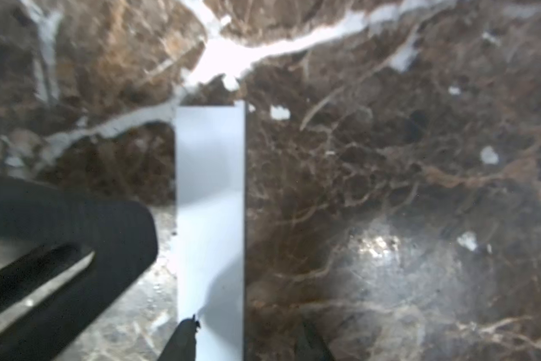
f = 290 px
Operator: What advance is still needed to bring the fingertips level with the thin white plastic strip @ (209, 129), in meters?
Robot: Approx. 0.033 meters.
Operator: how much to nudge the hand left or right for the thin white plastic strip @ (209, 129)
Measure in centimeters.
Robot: 1.3 centimeters to the left.
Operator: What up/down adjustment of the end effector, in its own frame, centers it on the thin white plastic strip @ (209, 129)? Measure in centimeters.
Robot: 5.2 centimeters up.
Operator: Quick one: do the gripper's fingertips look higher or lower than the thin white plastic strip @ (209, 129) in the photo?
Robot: Lower.
